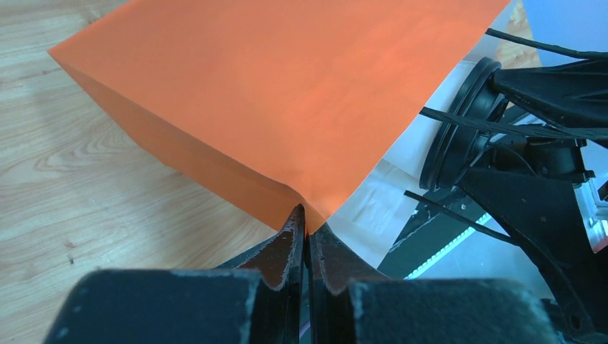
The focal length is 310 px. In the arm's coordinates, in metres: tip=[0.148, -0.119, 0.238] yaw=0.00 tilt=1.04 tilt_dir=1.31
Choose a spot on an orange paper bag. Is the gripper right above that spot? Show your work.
Orange paper bag: pixel (269, 91)
Where the gripper would land: (224, 206)
Gap right in the picture ~ -0.019 m, ignoring height (the point only appears right of the landing spot because of the viewpoint)
Gap up in the picture ~ 0.058 m
Picture right, in the arm's axes = (cos(yaw), sin(yaw)) = (cos(0.00), sin(0.00)) = (1.000, 0.000)
Picture up, in the arm's axes = (-sin(yaw), cos(yaw)) = (0.000, 1.000)
Move = gap right * picture right + gap up * picture up = -0.019 * (1.000, 0.000) + 0.058 * (0.000, 1.000) = (-0.019, 0.058) m
New position = tip + move = (0.148, -0.119) + (-0.019, 0.058) = (0.129, -0.061) m
Length of the move = sqrt((-0.019)**2 + 0.058**2) = 0.061 m
Lined up (within 0.02 m)? 0.061 >= 0.02, so no
